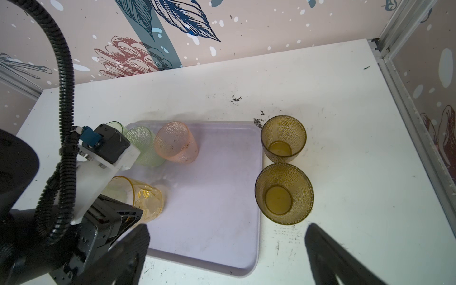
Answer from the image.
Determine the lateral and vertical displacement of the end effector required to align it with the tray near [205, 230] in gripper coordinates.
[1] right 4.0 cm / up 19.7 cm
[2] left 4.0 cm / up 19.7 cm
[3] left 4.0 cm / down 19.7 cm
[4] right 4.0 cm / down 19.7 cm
[3] left 4.0 cm / down 19.7 cm
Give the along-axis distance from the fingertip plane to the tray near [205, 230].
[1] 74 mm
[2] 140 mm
[2] 140 mm
